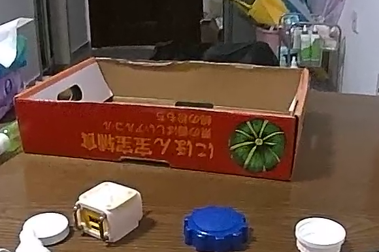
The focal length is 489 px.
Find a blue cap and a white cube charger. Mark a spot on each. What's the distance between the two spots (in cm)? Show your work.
Blue cap: pixel (216, 229), depth ≈ 39.0 cm
White cube charger: pixel (108, 219), depth ≈ 39.4 cm
Gap across the image ≈ 8.7 cm
Depth gap = 39.4 − 39.0 = 0.4 cm
Total distance = √(gap across the image² + depth gap²) = √(8.7² + 0.4²) = 8.7 cm
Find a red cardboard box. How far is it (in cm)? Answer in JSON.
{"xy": [162, 141], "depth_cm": 51.9}
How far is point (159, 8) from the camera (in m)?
4.694
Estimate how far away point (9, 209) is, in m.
0.463
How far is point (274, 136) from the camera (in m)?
0.478
